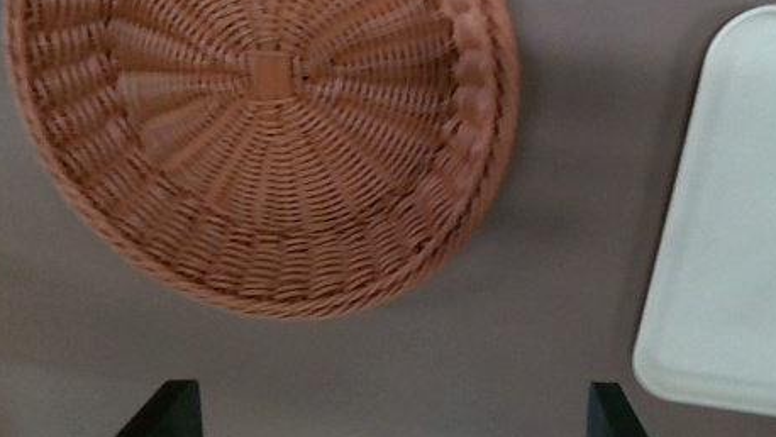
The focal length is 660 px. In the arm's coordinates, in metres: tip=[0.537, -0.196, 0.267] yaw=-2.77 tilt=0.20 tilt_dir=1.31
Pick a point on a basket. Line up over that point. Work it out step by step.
Basket: pixel (265, 63)
Spot straight below the gripper: (470, 149)
Error right in the picture ≈ -0.128 m
Error up in the picture ≈ 0.042 m
Picture right, in the arm's axes = (cos(yaw), sin(yaw)) = (cos(-2.77), sin(-2.77)) = (-0.932, -0.363)
Picture up, in the arm's axes = (-sin(yaw), cos(yaw)) = (0.363, -0.932)
Move = error right × picture right + error up × picture up = -0.128 × (-0.932, -0.363) + 0.042 × (0.363, -0.932) = (0.135, 0.007) m
Target = tip + move = (0.537, -0.196) + (0.135, 0.007) = (0.672, -0.189) m
Length of the move = √(0.135² + 0.007²) = 0.135 m
Already lined up (within 0.02 m)? 0.135 ≥ 0.02, so no
